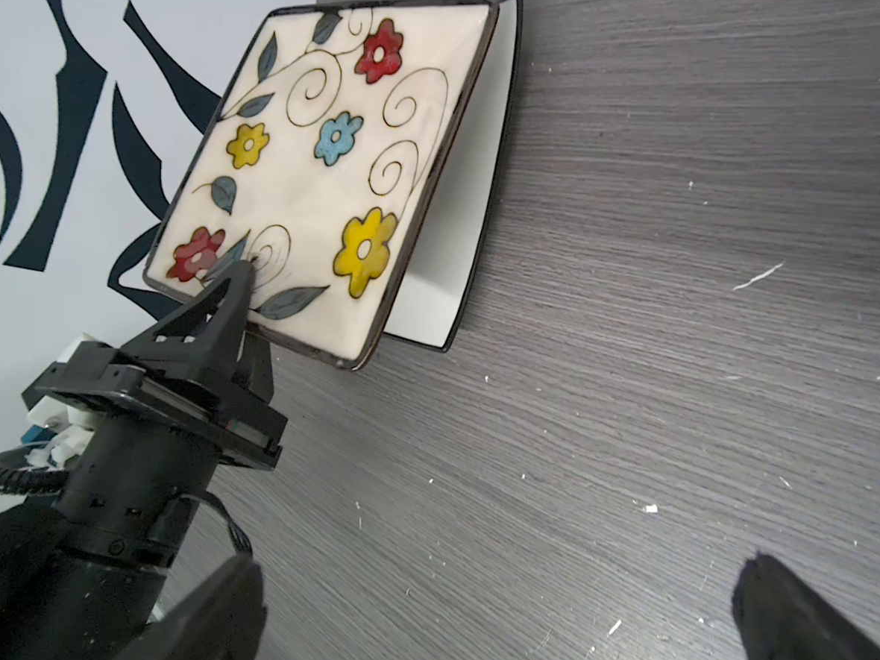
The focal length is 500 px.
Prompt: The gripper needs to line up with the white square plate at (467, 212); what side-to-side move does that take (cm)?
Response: 2.0 to the left

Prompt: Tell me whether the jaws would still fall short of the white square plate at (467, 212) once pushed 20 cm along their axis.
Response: yes

